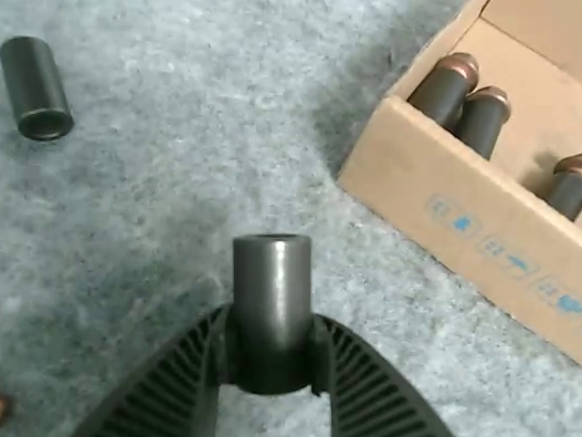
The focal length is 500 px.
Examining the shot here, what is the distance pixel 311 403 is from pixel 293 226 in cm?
6.2

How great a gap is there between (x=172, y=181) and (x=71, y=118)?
41 millimetres

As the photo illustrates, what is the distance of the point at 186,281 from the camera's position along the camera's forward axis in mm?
166

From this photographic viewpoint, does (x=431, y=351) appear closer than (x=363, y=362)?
No

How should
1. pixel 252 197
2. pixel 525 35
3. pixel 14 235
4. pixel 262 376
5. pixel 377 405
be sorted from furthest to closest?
pixel 525 35, pixel 252 197, pixel 14 235, pixel 262 376, pixel 377 405

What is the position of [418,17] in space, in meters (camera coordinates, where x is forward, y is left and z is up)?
(0.257, -0.065, 0.103)

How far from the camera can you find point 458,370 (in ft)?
0.565

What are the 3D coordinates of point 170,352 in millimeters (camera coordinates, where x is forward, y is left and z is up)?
(103, 25, -28)

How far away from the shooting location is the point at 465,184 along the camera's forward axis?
0.156 m

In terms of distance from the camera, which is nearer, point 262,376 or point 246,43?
point 262,376

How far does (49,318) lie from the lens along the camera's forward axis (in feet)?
0.501

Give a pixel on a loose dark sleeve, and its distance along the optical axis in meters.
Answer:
(36, 87), 0.173 meters

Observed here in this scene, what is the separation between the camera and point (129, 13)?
0.705 ft

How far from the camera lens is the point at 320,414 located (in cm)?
15.7

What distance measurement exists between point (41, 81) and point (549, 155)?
214 millimetres

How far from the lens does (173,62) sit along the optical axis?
20.8cm

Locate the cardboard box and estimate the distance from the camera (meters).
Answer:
[486,230], 0.164 meters

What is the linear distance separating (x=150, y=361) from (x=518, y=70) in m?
0.234

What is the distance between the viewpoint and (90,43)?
0.666ft
